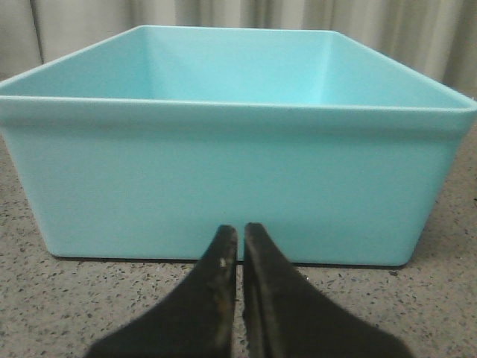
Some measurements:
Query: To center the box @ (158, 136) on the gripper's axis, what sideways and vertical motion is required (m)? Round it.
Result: The alignment correction needed for the box @ (158, 136) in the end effector's frame is 0.04 metres left and 0.02 metres up.
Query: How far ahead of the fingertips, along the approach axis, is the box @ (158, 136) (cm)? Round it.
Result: Still 8 centimetres.
